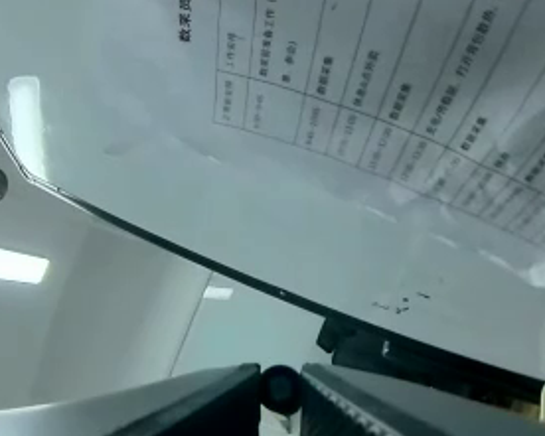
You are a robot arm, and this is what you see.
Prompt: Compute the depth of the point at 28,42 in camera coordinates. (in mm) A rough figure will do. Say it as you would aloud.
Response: One hundred seventy millimetres

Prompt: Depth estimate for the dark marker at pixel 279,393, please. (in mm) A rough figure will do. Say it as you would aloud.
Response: One hundred four millimetres

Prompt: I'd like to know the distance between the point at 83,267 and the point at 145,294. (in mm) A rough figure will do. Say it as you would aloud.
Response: Six hundred eighty-seven millimetres

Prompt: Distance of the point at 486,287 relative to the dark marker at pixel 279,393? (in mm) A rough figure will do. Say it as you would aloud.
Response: One hundred forty-three millimetres

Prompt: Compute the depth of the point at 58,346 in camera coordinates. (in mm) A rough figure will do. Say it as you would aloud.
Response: Two thousand five hundred eleven millimetres

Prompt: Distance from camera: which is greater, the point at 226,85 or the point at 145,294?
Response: The point at 145,294

